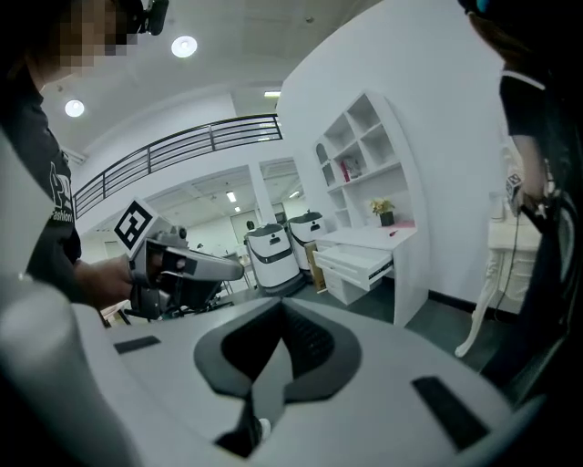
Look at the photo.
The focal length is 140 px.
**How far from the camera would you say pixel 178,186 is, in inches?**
92.3in.

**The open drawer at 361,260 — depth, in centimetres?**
99.0cm.

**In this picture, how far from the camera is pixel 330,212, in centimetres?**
221.7cm.

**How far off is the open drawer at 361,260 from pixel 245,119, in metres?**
3.696m.

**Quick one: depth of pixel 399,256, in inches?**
28.2in.

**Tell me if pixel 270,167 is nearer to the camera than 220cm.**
Nope.

